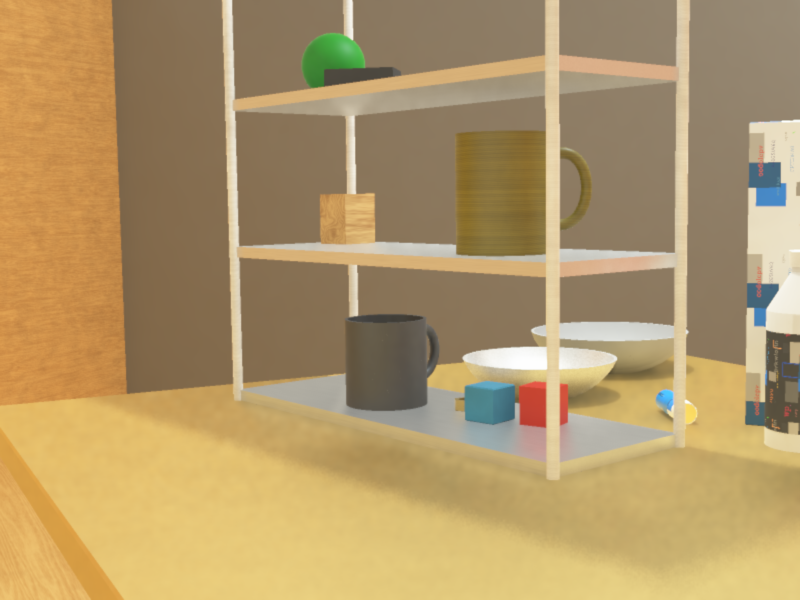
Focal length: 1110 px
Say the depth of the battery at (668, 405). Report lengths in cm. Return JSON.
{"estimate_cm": 106.3}

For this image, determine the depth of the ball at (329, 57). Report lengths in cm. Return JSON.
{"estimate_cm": 112.8}

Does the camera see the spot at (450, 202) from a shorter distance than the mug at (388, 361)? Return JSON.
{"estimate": false}

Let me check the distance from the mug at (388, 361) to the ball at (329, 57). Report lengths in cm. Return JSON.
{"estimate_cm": 31.8}

